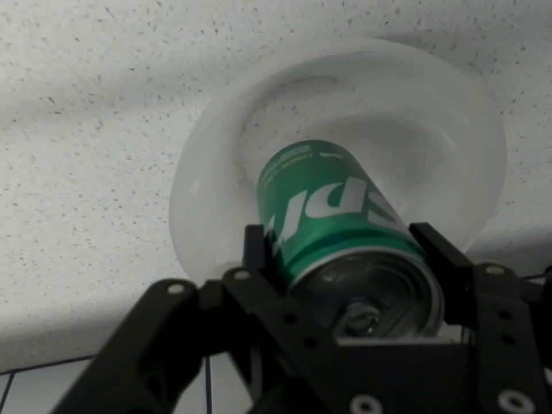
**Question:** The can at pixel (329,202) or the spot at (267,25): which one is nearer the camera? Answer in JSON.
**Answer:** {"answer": "can at pixel (329,202)"}

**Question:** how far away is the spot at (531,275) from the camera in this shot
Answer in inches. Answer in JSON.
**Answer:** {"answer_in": 18.7}

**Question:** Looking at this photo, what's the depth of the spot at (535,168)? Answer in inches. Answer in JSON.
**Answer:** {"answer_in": 14.6}

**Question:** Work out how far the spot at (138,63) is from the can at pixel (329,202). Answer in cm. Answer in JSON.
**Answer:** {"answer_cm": 17.7}

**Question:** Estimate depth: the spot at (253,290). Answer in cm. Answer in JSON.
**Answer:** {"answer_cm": 11.3}

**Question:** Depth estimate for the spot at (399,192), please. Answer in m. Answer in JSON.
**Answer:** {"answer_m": 0.356}

